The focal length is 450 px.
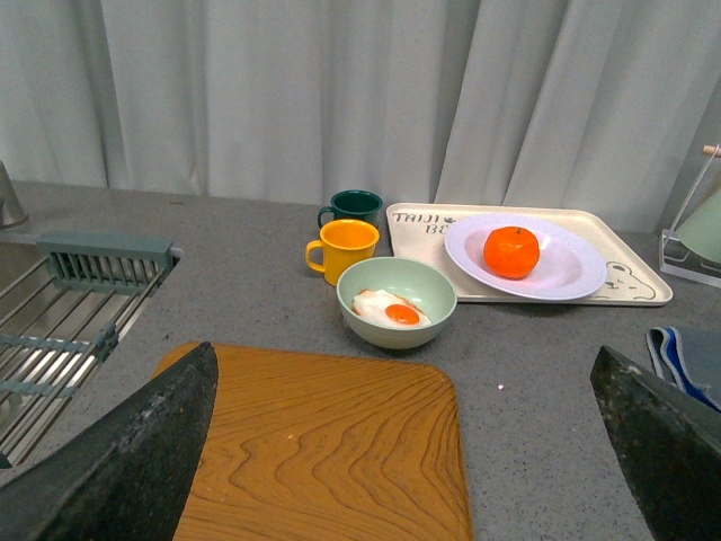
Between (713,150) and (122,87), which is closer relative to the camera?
(713,150)

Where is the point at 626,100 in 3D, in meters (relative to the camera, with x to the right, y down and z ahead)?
(0.401, -0.265, 0.668)

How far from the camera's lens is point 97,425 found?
0.072 meters

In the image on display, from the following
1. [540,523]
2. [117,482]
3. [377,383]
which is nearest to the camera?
[117,482]

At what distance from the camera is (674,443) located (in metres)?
0.076

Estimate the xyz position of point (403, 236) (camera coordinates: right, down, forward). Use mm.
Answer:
(70, -66, 714)

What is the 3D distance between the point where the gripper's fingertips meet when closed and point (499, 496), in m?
0.322

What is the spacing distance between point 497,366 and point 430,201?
38.4 cm

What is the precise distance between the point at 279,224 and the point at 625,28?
57.9cm

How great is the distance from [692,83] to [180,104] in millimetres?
776

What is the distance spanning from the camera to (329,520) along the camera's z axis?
0.329 metres

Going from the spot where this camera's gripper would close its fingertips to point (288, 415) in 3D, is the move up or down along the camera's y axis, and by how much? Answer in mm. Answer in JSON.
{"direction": "down", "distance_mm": 105}

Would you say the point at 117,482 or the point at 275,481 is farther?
the point at 275,481

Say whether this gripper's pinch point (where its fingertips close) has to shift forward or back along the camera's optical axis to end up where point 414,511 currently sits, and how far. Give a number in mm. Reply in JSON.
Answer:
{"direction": "forward", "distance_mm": 237}

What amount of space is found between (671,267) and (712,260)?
6.9 cm

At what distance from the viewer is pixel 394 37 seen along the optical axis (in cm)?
64.1

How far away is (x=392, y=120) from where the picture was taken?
2.318 feet

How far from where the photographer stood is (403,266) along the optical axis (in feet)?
1.818

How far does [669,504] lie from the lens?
0.256ft

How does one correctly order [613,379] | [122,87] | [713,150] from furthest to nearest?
1. [122,87]
2. [713,150]
3. [613,379]

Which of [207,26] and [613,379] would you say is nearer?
[613,379]

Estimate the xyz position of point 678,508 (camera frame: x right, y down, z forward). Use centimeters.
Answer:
(5.5, 3.9, 7.6)

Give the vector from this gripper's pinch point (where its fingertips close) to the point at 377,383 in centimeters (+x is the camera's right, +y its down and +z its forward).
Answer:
(0.8, 8.6, 34.0)

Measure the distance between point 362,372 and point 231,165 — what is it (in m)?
0.489

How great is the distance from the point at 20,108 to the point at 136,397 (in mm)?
903

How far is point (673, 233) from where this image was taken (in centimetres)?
71.6

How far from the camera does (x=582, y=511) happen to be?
35.5 cm
